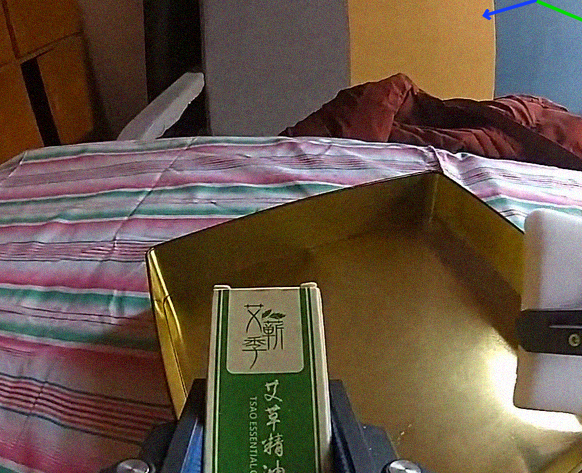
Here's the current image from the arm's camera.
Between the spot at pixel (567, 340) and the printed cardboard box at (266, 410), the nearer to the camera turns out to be the printed cardboard box at (266, 410).
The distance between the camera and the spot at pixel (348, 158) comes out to 50.3 cm.
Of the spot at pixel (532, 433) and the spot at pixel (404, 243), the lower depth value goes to the spot at pixel (532, 433).
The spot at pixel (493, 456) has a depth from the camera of 19.8 cm.
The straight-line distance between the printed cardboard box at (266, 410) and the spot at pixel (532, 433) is 20.8 cm.
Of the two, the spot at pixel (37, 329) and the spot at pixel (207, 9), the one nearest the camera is the spot at pixel (37, 329).
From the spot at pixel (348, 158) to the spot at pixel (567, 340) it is 39.5 cm.
